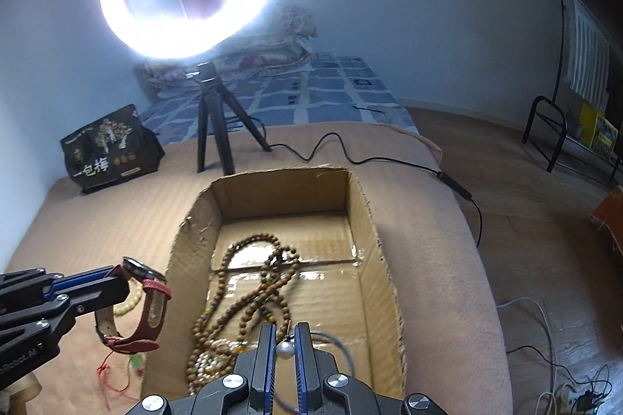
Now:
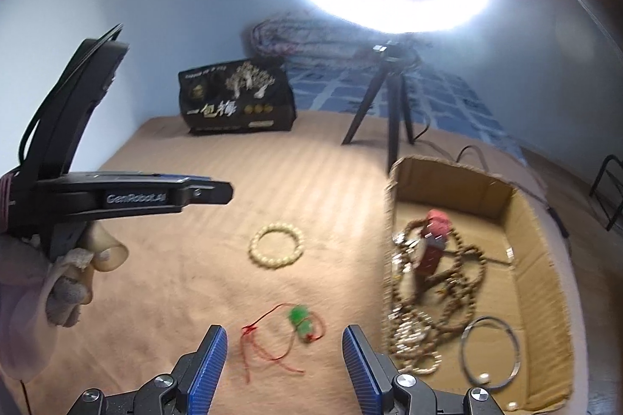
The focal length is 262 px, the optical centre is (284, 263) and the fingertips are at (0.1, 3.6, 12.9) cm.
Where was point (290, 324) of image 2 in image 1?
[129, 361]
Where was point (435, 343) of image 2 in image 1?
[232, 369]
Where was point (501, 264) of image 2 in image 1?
[341, 264]
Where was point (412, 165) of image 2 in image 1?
[224, 185]
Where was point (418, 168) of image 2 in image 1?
[231, 186]
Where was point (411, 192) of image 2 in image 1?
[240, 209]
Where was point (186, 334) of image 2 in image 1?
[75, 377]
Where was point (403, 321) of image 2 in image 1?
[203, 350]
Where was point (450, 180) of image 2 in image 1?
[271, 186]
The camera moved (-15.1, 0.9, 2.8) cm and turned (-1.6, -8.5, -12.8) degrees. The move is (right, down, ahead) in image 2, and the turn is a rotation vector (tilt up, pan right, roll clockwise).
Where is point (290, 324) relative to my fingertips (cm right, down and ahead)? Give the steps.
Match in image 1: (129, 361)
Lens distortion: too large to triangulate
Estimated depth ≈ 22.4 cm
Right of the camera ≈ 0.5 cm
Down from the camera ≈ 5.4 cm
Offset = (right, down, depth) - fingertips = (0.5, 5.4, 22.4) - (0.1, 3.6, 12.9) = (0.4, 1.8, 9.5) cm
Between the fingers? no
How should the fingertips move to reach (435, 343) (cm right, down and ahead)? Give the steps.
Match in image 1: (232, 369)
Lens distortion: too large to triangulate
Estimated depth ≈ 18.2 cm
Right of the camera ≈ 12.3 cm
Down from the camera ≈ 6.6 cm
Offset = (right, down, depth) - fingertips = (12.3, 6.6, 18.2) - (0.1, 3.6, 12.9) = (12.2, 3.0, 5.3) cm
Between the fingers? no
